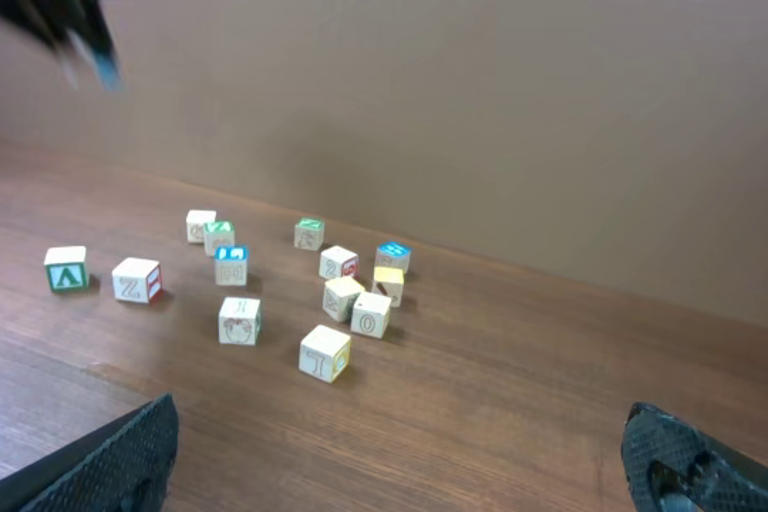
If I rotate the picture 270 degrees clockwise, is the gripper below or above the small wooden cube at (239, 313)?

Above.

Were the photo reflected across its vertical midline, where would the small wooden cube at (239, 313) end up, right or left?

Right.

